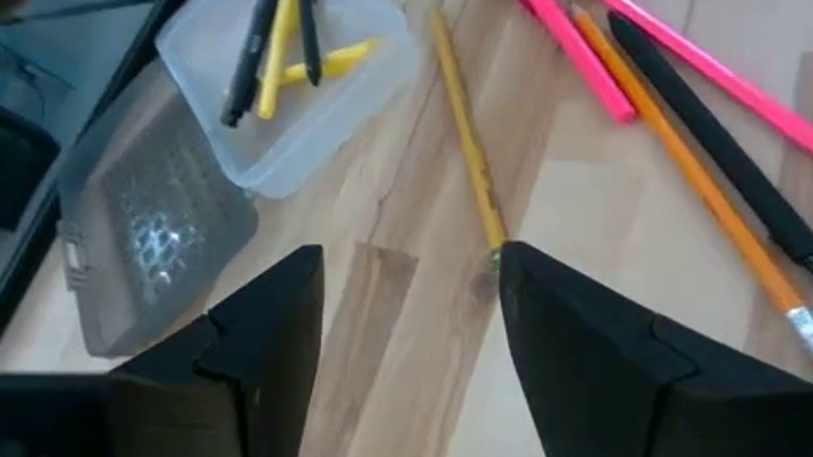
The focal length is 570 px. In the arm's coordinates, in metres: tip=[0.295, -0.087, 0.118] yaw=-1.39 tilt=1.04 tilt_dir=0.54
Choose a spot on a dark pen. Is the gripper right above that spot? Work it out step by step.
Dark pen: at (717, 152)
Going straight down, the gripper lands at: (581, 399)
Offset right in the picture: about 0.069 m
Offset up in the picture: about 0.077 m
Picture right, in the arm's axes = (cos(yaw), sin(yaw)) = (cos(-1.39), sin(-1.39)) = (0.180, -0.984)
Picture up, in the arm's axes = (-sin(yaw), cos(yaw)) = (0.984, 0.180)
Move = offset right * picture right + offset up * picture up = 0.069 * (0.180, -0.984) + 0.077 * (0.984, 0.180) = (0.088, -0.054) m
New position = tip + move = (0.295, -0.087) + (0.088, -0.054) = (0.383, -0.141) m
Distance to move = sqrt(0.088^2 + (-0.054)^2) = 0.103 m
Lined up (within 0.02 m)? 0.103 >= 0.02, so no
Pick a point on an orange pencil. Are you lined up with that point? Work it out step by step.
Orange pencil: at (702, 189)
Going straight down, the gripper lands at: (581, 399)
Offset right in the picture: about 0.060 m
Offset up in the picture: about 0.064 m
Picture right, in the arm's axes = (cos(yaw), sin(yaw)) = (cos(-1.39), sin(-1.39)) = (0.180, -0.984)
Picture up, in the arm's axes = (-sin(yaw), cos(yaw)) = (0.984, 0.180)
Move = offset right * picture right + offset up * picture up = 0.060 * (0.180, -0.984) + 0.064 * (0.984, 0.180) = (0.074, -0.048) m
New position = tip + move = (0.295, -0.087) + (0.074, -0.048) = (0.369, -0.135) m
Distance to move = sqrt(0.074^2 + (-0.048)^2) = 0.088 m
Lined up (within 0.02 m)? 0.088 >= 0.02, so no
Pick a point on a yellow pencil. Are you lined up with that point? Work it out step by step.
Yellow pencil: at (464, 140)
Going straight down, the gripper lands at: (581, 399)
Offset right in the picture: about -0.029 m
Offset up in the picture: about 0.124 m
Picture right, in the arm's axes = (cos(yaw), sin(yaw)) = (cos(-1.39), sin(-1.39)) = (0.180, -0.984)
Picture up, in the arm's axes = (-sin(yaw), cos(yaw)) = (0.984, 0.180)
Move = offset right * picture right + offset up * picture up = -0.029 * (0.180, -0.984) + 0.124 * (0.984, 0.180) = (0.117, 0.051) m
New position = tip + move = (0.295, -0.087) + (0.117, 0.051) = (0.412, -0.036) m
Distance to move = sqrt(0.117^2 + 0.051^2) = 0.128 m
Lined up (within 0.02 m)? 0.128 >= 0.02, so no
